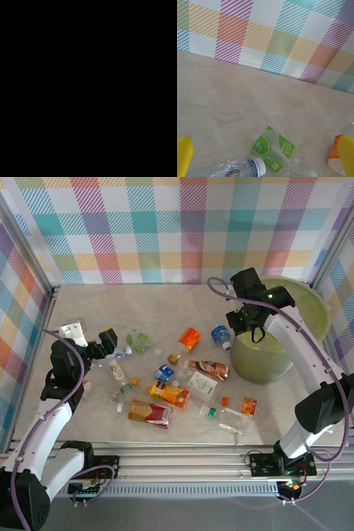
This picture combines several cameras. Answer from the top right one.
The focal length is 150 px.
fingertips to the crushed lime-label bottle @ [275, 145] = 21.3 cm.
